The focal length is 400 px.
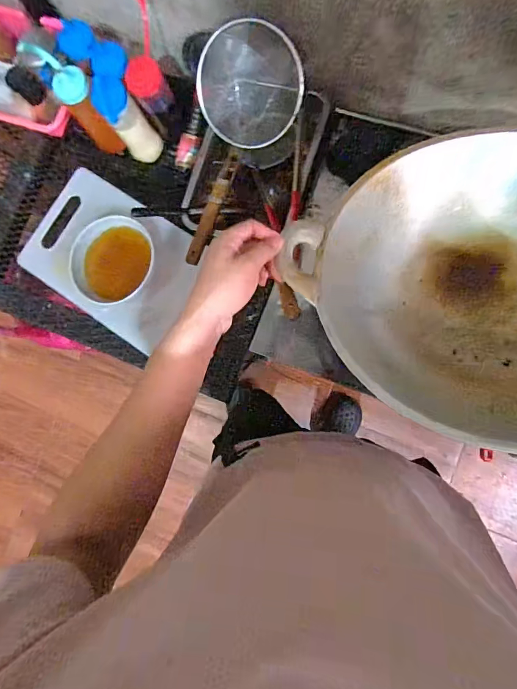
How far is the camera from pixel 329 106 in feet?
2.231

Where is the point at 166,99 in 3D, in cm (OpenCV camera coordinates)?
(-16.9, -45.2, 72.2)

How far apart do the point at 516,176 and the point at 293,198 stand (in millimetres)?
338

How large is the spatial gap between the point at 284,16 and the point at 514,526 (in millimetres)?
1538

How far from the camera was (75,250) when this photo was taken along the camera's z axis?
757mm

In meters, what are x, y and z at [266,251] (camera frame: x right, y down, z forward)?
(0.008, -0.101, 0.430)

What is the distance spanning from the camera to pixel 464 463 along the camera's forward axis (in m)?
1.313

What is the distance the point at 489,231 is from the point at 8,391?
1667mm

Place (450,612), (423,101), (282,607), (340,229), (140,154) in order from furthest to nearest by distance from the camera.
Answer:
(140,154), (423,101), (340,229), (282,607), (450,612)

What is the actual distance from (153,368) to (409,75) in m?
0.593

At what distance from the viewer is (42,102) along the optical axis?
32.28 inches

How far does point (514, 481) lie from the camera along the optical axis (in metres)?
1.347

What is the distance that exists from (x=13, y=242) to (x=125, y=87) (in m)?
0.442

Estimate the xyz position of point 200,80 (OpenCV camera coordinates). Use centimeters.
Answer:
(-10.6, -47.6, 70.7)

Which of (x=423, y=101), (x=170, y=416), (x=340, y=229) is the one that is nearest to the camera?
(x=170, y=416)

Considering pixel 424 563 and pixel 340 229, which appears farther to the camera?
pixel 340 229

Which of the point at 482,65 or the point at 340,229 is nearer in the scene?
the point at 340,229

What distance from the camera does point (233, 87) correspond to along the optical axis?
0.733 m

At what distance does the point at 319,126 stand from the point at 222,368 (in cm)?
47.3

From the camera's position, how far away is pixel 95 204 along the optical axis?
829mm

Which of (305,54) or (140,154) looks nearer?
(305,54)

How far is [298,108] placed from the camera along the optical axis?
0.692 meters

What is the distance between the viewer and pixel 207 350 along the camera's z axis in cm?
40.2
